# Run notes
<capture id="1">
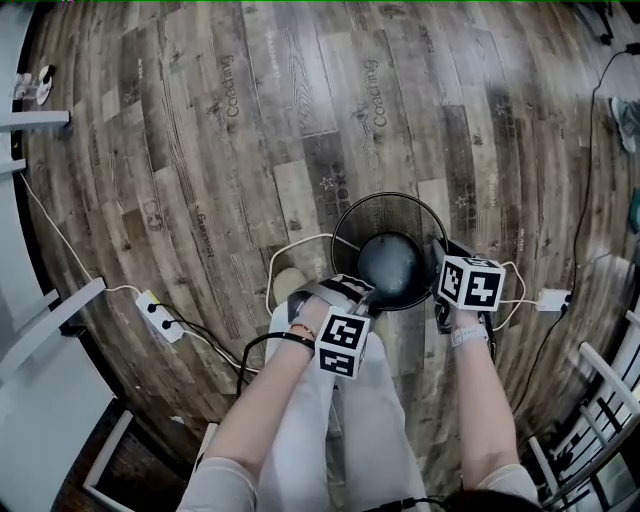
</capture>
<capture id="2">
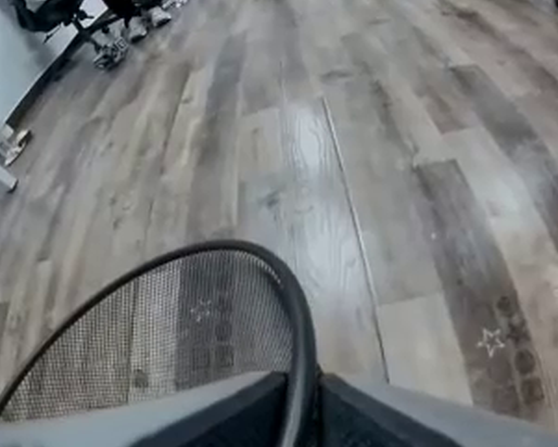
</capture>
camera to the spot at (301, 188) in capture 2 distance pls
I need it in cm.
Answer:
49.1 centimeters
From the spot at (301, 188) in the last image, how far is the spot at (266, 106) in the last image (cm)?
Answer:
28.0 centimeters
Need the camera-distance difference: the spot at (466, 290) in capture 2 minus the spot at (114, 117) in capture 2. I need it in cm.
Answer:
-57.6 centimeters
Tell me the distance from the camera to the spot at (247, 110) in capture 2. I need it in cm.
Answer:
66.4 centimeters
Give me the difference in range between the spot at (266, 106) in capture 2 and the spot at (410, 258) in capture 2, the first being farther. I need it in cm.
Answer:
27.9 centimeters
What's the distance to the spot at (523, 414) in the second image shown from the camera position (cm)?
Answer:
22.9 centimeters
